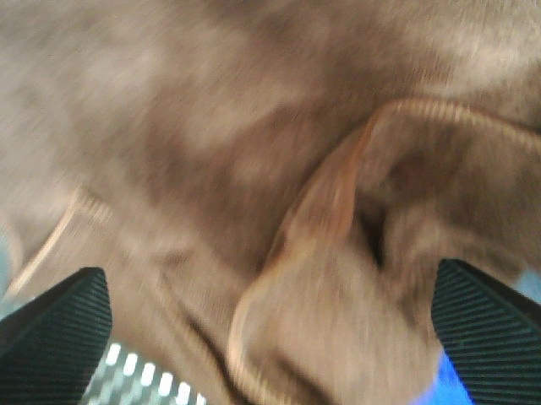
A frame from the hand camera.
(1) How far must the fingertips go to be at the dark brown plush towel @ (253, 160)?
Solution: 6.2 cm.
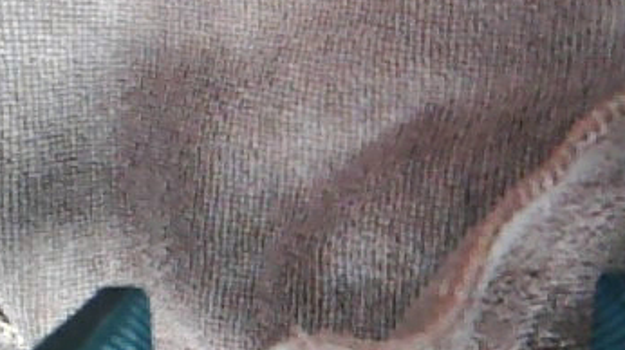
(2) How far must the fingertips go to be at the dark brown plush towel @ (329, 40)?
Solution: 4.9 cm.
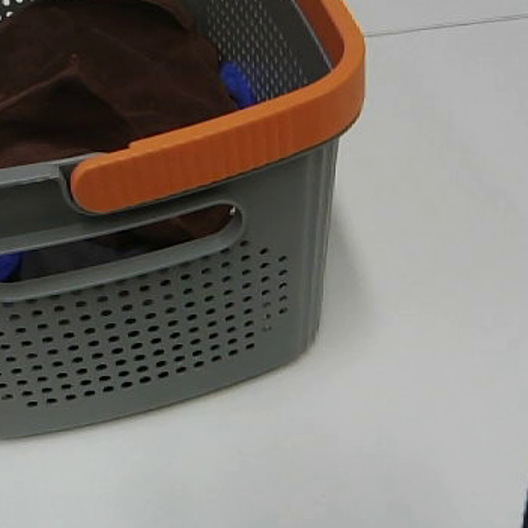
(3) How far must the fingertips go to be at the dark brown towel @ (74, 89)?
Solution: 39.4 cm.
